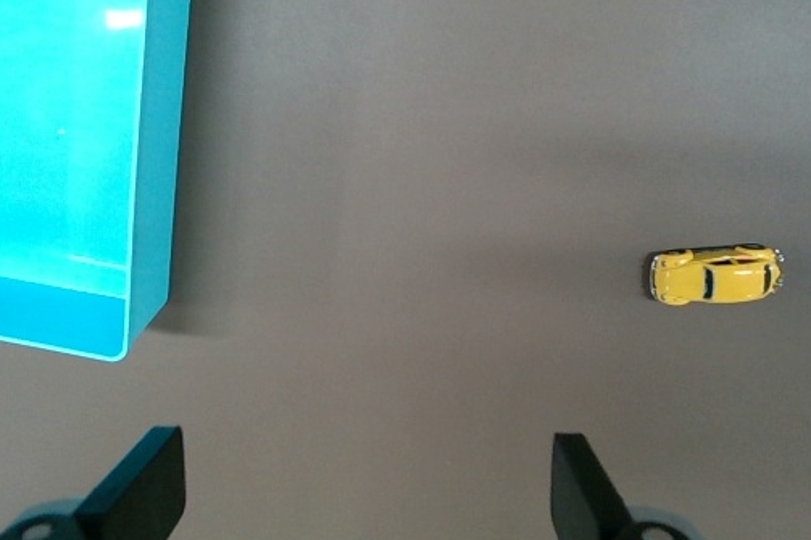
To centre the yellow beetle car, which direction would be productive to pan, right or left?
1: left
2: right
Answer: 2
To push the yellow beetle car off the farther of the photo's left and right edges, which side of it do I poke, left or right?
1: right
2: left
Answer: 1
